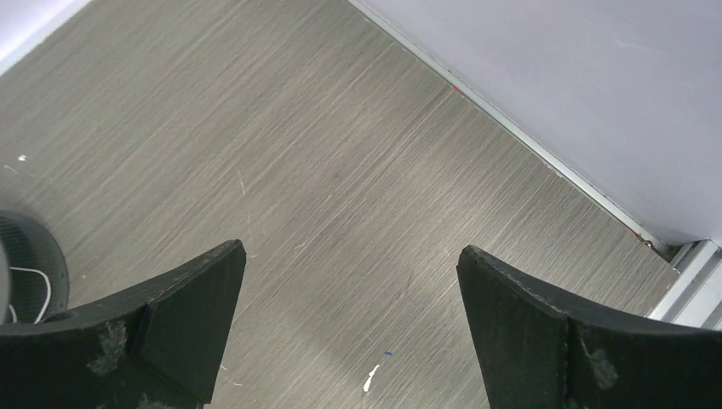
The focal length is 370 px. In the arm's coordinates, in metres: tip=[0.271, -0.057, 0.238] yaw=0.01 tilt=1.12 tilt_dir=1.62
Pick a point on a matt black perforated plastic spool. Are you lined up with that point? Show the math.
Matt black perforated plastic spool: at (31, 246)
Where the gripper would land if lowered vertically: (369, 281)
Gap right in the picture ≈ -0.364 m
Gap up in the picture ≈ 0.037 m
Picture right, in the arm's axes = (cos(yaw), sin(yaw)) = (cos(0.01), sin(0.01)) = (1.000, 0.010)
Picture up, in the arm's axes = (-sin(yaw), cos(yaw)) = (-0.010, 1.000)
Move = gap right * picture right + gap up * picture up = -0.364 * (1.000, 0.010) + 0.037 * (-0.010, 1.000) = (-0.364, 0.033) m
Goal = tip + move = (0.271, -0.057) + (-0.364, 0.033) = (-0.093, -0.024) m
Distance to move = sqrt((-0.364)^2 + 0.033^2) = 0.365 m
Lined up (within 0.02 m)? 0.365 >= 0.02, so no
